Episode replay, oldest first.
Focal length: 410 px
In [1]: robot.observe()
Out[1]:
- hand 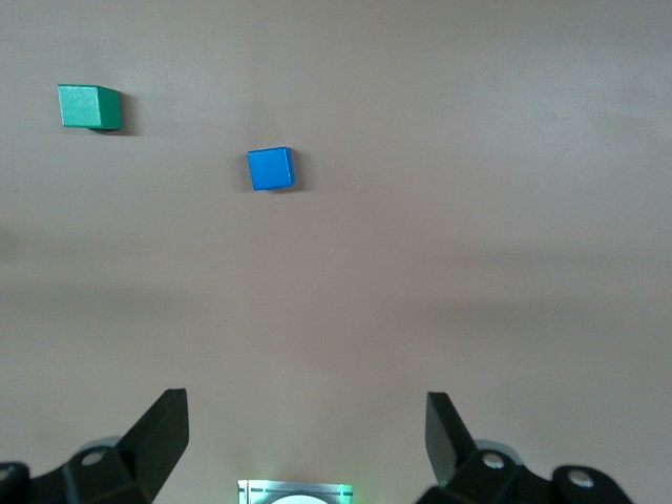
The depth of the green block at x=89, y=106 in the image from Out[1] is 19 in.
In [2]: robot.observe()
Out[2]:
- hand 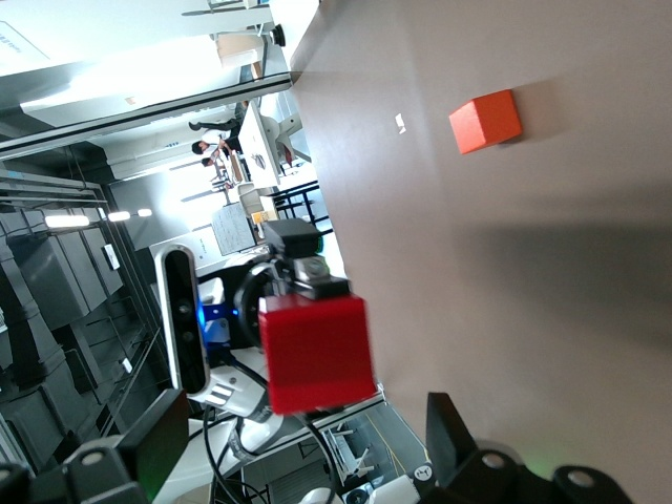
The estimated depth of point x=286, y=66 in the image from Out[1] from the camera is 21 in.
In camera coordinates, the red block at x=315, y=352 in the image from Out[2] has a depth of 8 in.
